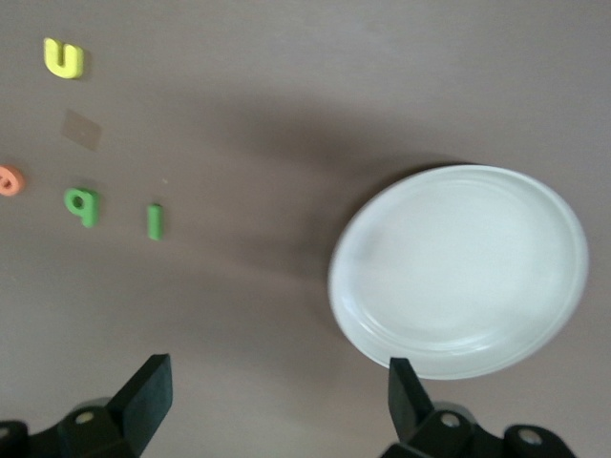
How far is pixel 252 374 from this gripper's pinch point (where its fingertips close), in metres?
0.242

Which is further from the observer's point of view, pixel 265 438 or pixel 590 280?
pixel 265 438

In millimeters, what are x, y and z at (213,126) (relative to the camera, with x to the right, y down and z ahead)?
(-74, -81, 288)

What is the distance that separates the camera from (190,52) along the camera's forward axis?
269mm

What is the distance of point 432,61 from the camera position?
0.259 metres

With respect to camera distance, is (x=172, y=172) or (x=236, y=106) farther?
(x=172, y=172)

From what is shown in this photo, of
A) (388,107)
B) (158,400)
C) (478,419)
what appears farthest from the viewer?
(478,419)

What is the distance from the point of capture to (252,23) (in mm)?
258

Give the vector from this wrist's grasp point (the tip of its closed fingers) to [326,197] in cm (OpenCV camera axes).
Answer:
(2.6, -8.6, 13.9)

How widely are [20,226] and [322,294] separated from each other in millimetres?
284

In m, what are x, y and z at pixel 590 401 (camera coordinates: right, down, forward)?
(0.279, 0.169, 0.362)

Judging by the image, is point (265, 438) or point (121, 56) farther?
point (265, 438)

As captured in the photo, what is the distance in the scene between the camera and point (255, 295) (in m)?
0.345

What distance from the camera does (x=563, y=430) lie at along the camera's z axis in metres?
0.379

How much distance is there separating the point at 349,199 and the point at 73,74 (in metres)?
0.231

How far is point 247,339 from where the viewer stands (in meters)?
0.366

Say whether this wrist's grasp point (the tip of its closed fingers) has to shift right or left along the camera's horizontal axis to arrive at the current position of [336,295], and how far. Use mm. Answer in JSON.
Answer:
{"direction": "right", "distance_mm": 35}

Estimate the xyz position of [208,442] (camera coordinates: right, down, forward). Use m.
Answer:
(-0.116, 0.248, 0.429)

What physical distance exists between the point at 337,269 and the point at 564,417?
0.965ft

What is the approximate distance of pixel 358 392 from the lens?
381mm

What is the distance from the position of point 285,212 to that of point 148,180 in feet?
0.390

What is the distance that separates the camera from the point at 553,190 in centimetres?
28.7

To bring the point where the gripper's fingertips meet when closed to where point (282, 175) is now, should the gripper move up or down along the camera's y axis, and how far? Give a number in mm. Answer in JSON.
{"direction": "up", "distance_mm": 105}

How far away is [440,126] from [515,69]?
61 millimetres

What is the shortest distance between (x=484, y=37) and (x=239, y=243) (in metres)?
0.243

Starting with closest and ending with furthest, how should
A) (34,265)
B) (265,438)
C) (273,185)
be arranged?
(273,185) → (34,265) → (265,438)

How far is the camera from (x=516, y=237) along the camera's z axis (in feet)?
0.980
